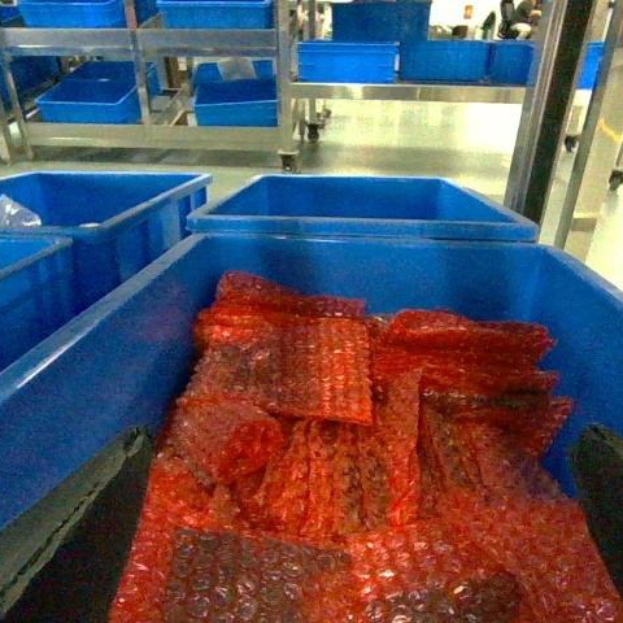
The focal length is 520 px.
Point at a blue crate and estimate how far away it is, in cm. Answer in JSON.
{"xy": [274, 204], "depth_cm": 93.9}
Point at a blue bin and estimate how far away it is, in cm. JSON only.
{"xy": [122, 219], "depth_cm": 58.2}
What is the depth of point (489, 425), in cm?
39.5
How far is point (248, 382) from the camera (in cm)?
38.6
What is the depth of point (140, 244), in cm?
65.2
